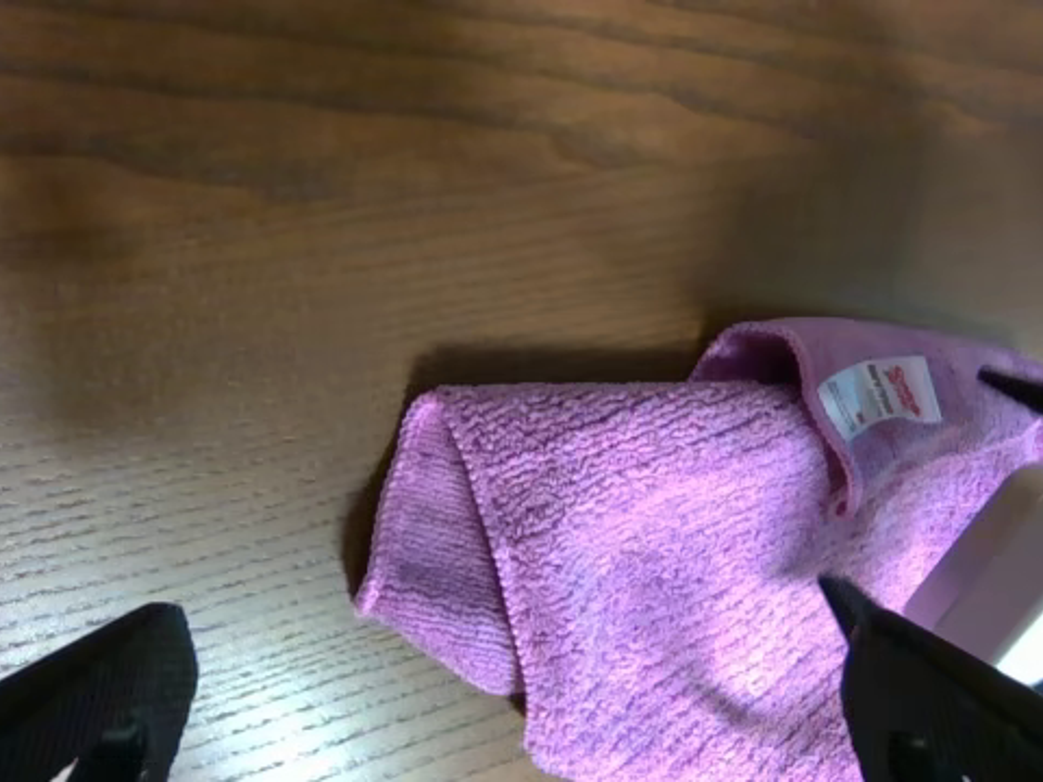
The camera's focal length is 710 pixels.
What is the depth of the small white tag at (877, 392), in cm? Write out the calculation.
Physical span ≈ 1.8 cm
Opposite edges: (872, 362), (883, 420)
Span in pixels = √((883 − 872)² + (420 − 362)²) = 59 px
Distance from the camera = focal length × physical span ÷ span in pixels = 710 × 1.8 ÷ 59 = 21.7 cm
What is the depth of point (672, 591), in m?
0.208
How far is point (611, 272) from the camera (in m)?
0.208
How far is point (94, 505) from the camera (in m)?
0.157
